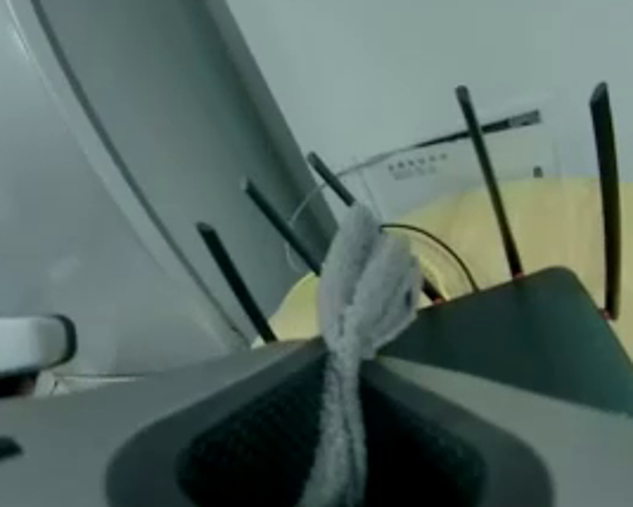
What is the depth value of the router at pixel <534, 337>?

approx. 26.3 centimeters

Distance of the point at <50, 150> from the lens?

approx. 35.6 centimeters

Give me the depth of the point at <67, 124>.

approx. 33.3 centimeters

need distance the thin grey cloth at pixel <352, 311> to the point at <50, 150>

approx. 42.2 centimeters

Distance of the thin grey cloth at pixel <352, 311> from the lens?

approx. 11.1 centimeters

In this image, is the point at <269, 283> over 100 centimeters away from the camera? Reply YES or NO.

NO

